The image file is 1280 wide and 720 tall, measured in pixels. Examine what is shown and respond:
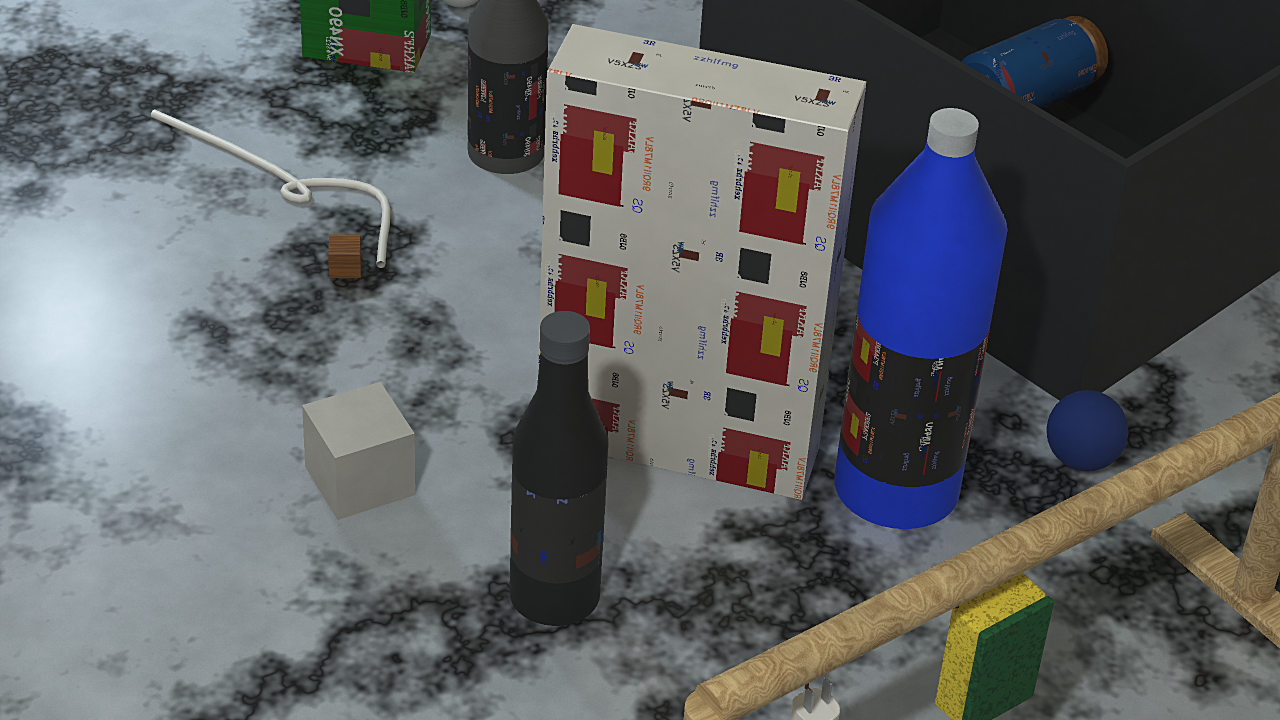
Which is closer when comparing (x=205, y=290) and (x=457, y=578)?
(x=457, y=578)

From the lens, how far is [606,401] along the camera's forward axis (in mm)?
1768

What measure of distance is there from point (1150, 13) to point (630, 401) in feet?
1.907

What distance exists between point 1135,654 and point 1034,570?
94 mm

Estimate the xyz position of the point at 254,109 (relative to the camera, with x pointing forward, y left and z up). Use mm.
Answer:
(2092, 314, 204)

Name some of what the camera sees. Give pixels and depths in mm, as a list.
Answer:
- sponge (994, 650): 1489 mm

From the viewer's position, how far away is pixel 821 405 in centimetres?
177.0

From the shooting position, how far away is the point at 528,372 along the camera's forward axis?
6.118 ft

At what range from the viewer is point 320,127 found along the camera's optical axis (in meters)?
2.078

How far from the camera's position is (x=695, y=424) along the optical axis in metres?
1.759

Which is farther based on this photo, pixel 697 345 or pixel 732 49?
pixel 732 49

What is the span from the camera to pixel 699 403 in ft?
5.729

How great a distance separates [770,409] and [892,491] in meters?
0.100

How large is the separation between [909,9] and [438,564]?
730 mm

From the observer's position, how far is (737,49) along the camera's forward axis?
1970 millimetres

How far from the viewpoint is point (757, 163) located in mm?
1605

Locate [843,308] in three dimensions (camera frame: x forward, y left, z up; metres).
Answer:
(1.937, -0.153, 0.039)

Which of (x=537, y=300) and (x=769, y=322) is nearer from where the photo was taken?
(x=769, y=322)
